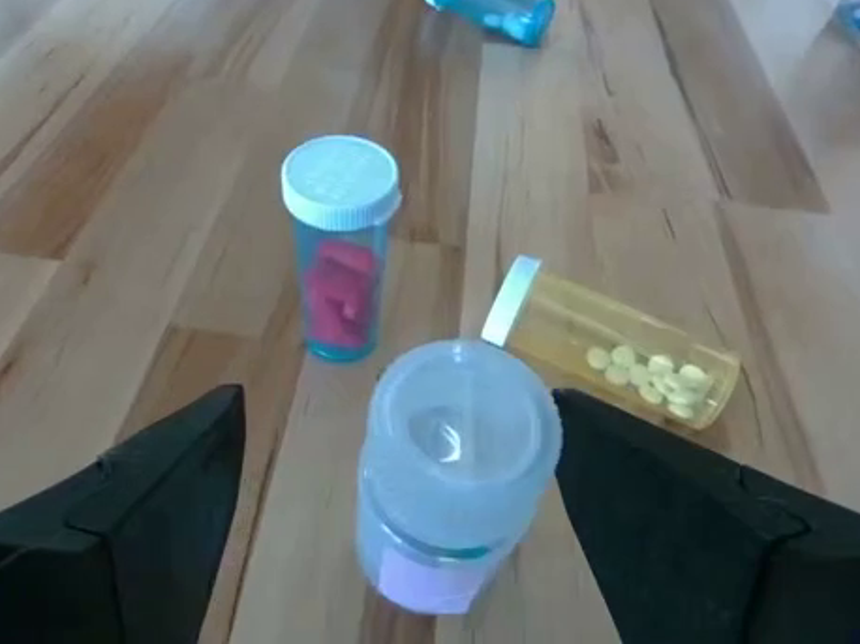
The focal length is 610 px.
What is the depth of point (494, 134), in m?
0.249
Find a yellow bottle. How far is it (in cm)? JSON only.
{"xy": [616, 344], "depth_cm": 16.9}
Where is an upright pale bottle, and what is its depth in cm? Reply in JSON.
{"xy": [447, 474], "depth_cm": 9.4}
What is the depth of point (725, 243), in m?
0.210
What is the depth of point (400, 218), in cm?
21.6
